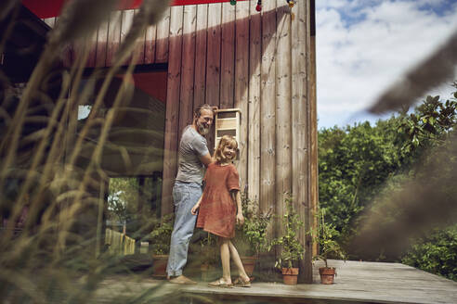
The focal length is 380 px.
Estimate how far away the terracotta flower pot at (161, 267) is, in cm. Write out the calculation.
Edges: (160, 254), (158, 277)
True span ≈ 20.3 cm
Span in pixels = √((160 - 158)² + (277 - 254)²) = 23 px
Distance from the camera = focal length · true span / span in pixels = 380 · 20.3 / 23 = 335.4 cm
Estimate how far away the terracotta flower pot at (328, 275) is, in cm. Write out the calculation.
Edges: (327, 266), (327, 284)
True span ≈ 15.4 cm
Span in pixels = 284 - 266 = 18 px
Distance from the camera = focal length · true span / span in pixels = 380 · 15.4 / 18 = 325.1 cm
